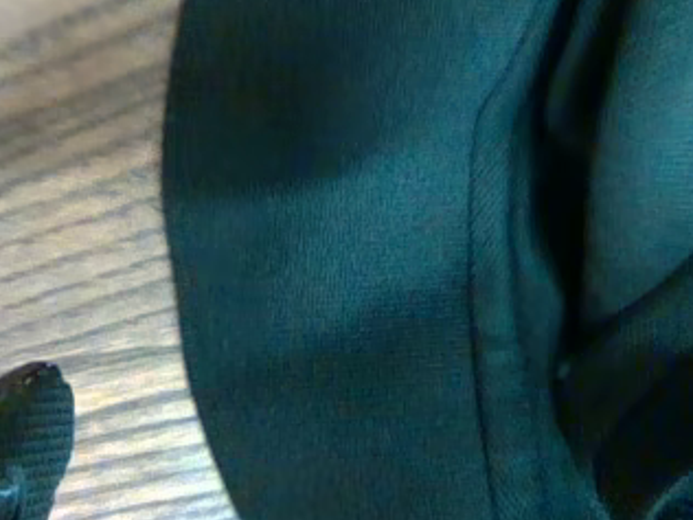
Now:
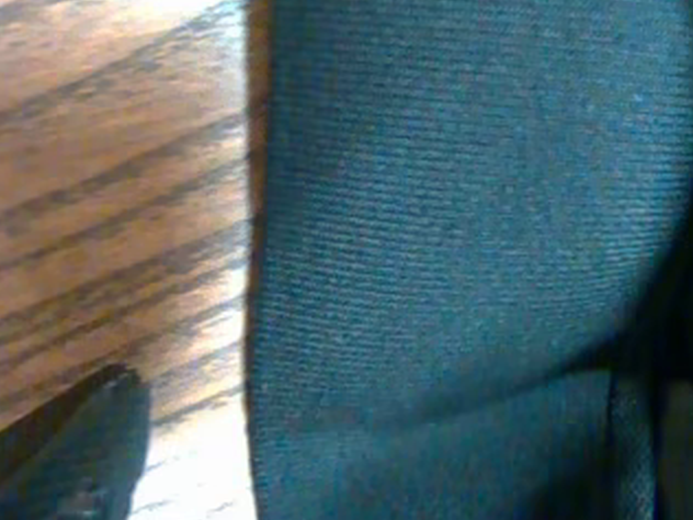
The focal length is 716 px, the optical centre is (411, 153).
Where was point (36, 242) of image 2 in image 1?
[71, 46]
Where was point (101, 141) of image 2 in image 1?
out of view
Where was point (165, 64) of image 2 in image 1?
out of view
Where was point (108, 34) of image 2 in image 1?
out of view
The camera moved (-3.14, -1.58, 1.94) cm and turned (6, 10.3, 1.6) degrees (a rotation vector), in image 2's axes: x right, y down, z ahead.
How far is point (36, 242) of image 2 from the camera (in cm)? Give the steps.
In image 1: (71, 46)
Lens distortion: small
Without the rotation = (71, 46) rotated by (-6, -10.3, -1.6) degrees = (-101, 127)
Parallax in x = -101 - 36 = -137 px
Pixels from centre = -101 - 411 = -512 px
Depth = (focal length · move right - pixels from centre · move ahead) / parallax = (716 · (-3.14) - (-512) · 1.94) / (-137) = (-2248.24 - (-993.28)) / (-137) = -1254.96 / (-137) = 9.2 cm
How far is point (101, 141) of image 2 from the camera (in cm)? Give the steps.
In image 1: out of view, so can't triangulate
Depth ≈ 9.3 cm
